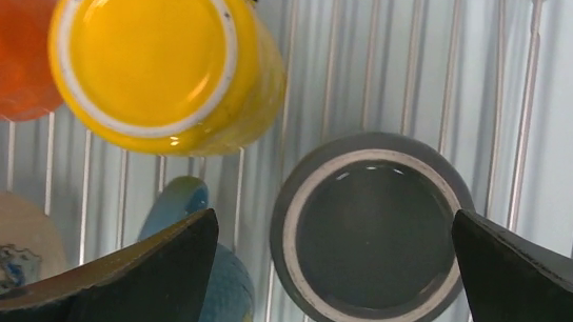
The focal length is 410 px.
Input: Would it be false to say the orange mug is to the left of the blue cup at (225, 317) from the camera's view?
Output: no
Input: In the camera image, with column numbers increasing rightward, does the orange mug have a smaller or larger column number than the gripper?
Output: smaller
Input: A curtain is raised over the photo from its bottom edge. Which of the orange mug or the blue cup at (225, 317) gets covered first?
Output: the blue cup
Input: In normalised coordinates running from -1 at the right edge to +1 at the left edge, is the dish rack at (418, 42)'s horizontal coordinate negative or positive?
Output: negative
